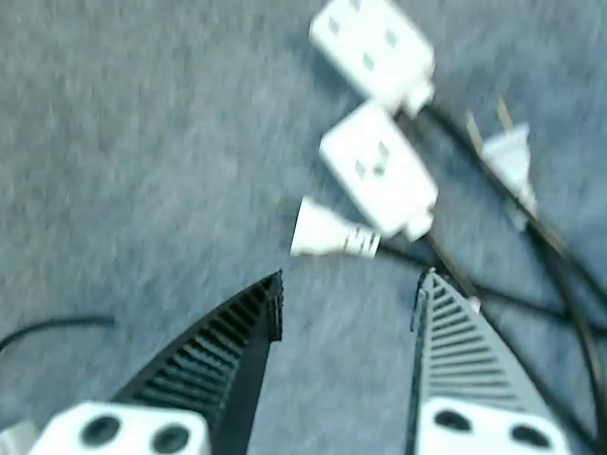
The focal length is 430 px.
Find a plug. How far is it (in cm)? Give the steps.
Position in the image: (333, 237)
Edges: (296, 225), (378, 243)
Size in the image = √((378 − 296)² + (243 − 225)²) = 84 px
Actual size ≈ 3.8 cm
Distance from the camera = focal length × actual size ÷ size in the image = 430 × 3.8 ÷ 84 = 19.5 cm
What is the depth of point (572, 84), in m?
0.181
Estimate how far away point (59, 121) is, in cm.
23.4
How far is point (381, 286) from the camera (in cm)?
19.9
